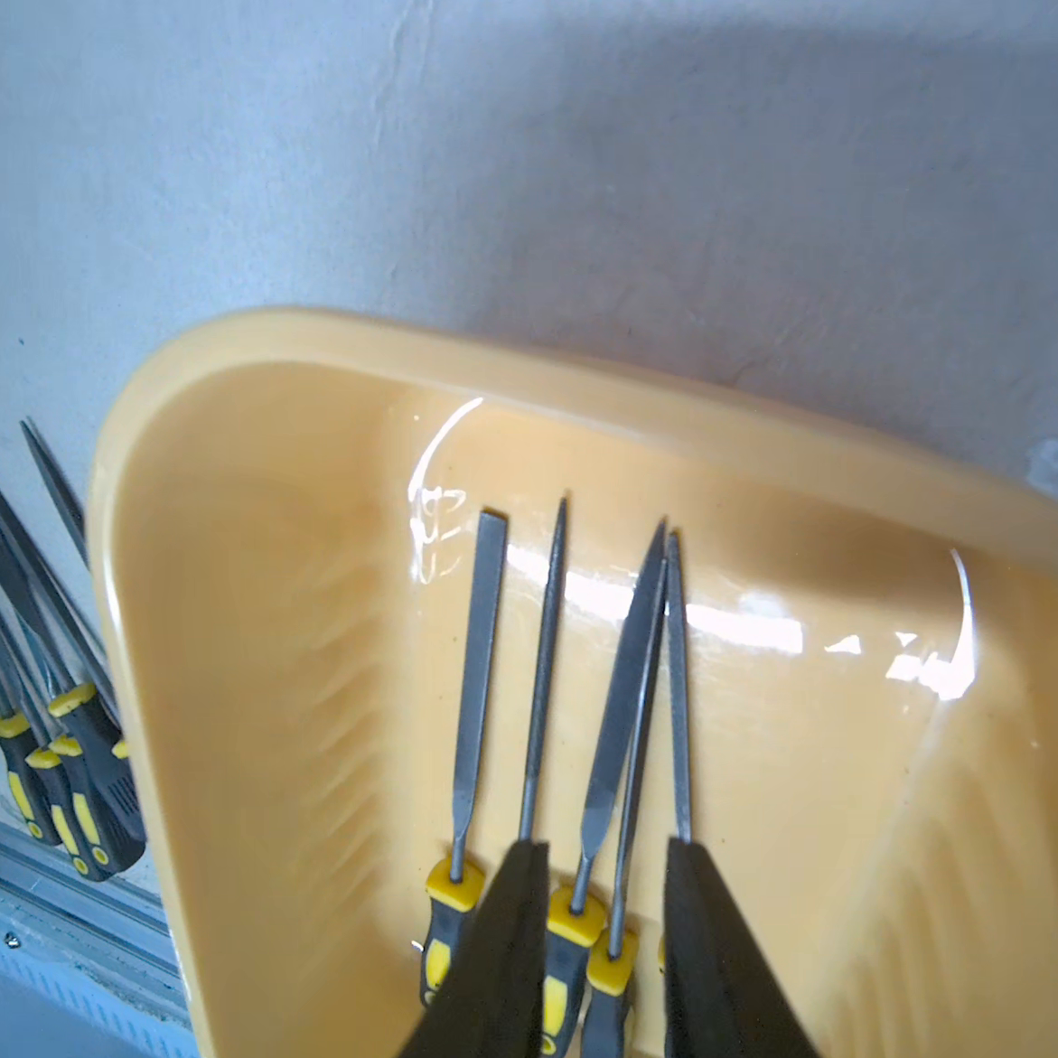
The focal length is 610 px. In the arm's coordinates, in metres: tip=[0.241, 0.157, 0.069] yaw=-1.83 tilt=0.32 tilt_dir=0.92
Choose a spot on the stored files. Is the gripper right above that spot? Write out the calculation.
Stored files: at (478, 657)
Where the gripper would land: (679, 686)
Offset right in the picture ≈ -0.053 m
Offset up in the picture ≈ -0.002 m
Picture right, in the arm's axes = (cos(yaw), sin(yaw)) = (cos(-1.83), sin(-1.83)) = (-0.256, -0.967)
Picture up, in the arm's axes = (-sin(yaw), cos(yaw)) = (0.967, -0.256)
Move = offset right * picture right + offset up * picture up = -0.053 * (-0.256, -0.967) + (-0.002) * (0.967, -0.256) = (0.012, 0.052) m
New position = tip + move = (0.241, 0.157) + (0.012, 0.052) = (0.253, 0.209) m
Length of the move = sqrt(0.012^2 + 0.052^2) = 0.053 m
Lined up (within 0.02 m)? 0.053 >= 0.02, so no
